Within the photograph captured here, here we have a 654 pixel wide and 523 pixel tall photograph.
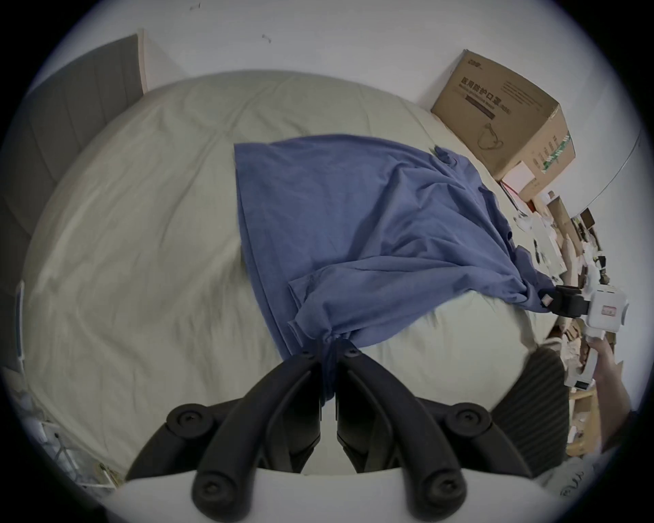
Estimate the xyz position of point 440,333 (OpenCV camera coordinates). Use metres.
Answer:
(0.130, 0.081, 0.188)

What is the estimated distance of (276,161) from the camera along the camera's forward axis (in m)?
0.230

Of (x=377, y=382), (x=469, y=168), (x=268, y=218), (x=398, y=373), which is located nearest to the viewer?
(x=377, y=382)

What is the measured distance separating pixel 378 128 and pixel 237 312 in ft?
1.515

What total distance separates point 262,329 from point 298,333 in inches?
1.21

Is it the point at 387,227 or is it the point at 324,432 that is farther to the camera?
the point at 387,227

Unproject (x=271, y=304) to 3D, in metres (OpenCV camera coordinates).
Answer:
(-0.048, 0.036, 0.160)

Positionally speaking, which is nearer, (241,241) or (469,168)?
(241,241)

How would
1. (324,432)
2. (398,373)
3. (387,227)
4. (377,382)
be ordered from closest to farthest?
(377,382) < (324,432) < (398,373) < (387,227)

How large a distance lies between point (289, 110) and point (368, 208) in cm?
29.8

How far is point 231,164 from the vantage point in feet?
0.703

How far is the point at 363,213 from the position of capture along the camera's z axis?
230mm

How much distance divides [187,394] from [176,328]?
57 mm

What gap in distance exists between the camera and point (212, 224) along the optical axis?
0.173 metres

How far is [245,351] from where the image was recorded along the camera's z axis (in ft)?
0.451

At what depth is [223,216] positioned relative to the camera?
0.590 ft

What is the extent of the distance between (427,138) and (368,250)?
1.628 ft

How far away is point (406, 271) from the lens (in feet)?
0.651

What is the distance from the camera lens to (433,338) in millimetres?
183

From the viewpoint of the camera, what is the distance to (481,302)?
0.719 ft

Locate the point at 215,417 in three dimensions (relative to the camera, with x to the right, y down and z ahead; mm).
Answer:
(-39, 54, 45)

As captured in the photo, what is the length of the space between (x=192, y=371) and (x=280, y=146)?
29.5cm

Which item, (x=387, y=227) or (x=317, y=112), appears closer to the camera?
(x=387, y=227)
